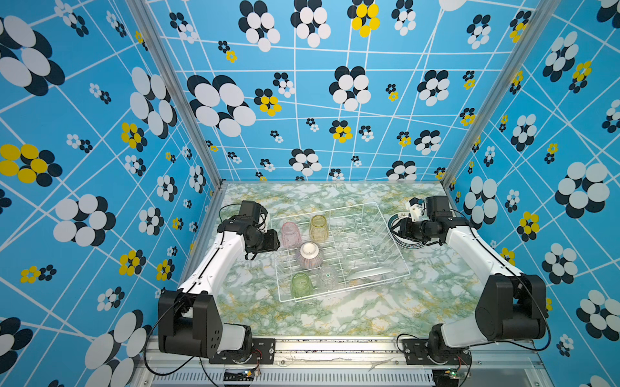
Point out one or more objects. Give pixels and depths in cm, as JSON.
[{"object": "front white plate in rack", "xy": [369, 273], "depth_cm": 76.2}, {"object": "green glass cup", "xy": [301, 284], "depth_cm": 78.7}]
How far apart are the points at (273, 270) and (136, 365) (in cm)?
49.1
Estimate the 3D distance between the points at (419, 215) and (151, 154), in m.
0.933
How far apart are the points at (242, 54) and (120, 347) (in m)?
0.979
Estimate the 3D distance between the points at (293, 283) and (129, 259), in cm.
48.8
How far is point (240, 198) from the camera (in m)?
1.165
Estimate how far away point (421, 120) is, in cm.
100.5
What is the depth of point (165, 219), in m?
0.860
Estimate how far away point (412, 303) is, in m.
0.848
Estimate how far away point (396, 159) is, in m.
1.156
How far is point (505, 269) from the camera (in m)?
0.468
